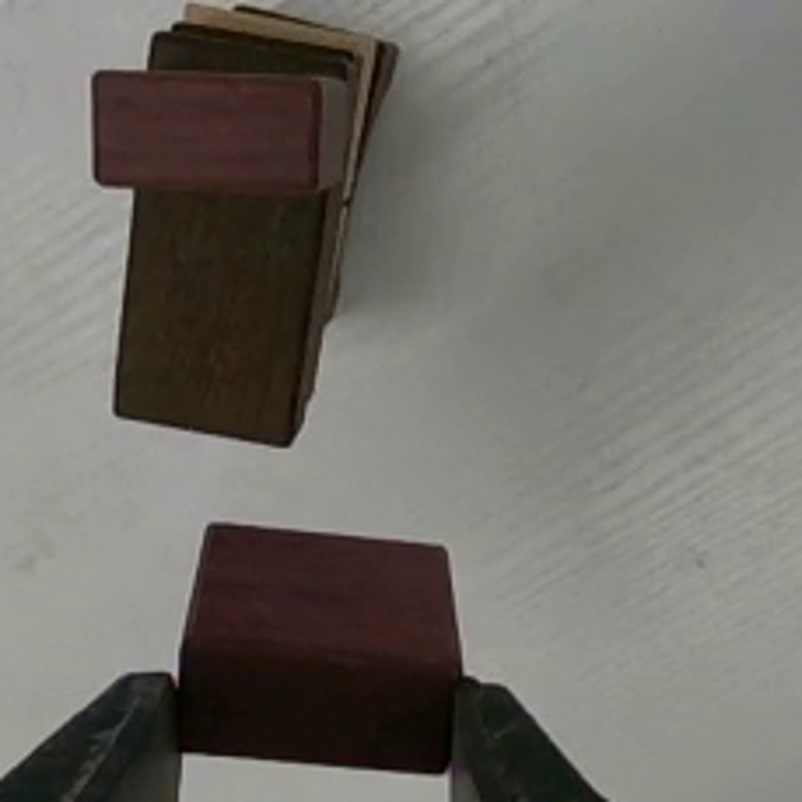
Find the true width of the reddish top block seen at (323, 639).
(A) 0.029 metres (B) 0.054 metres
(A) 0.029 metres
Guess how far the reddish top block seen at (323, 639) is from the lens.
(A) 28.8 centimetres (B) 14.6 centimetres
(B) 14.6 centimetres
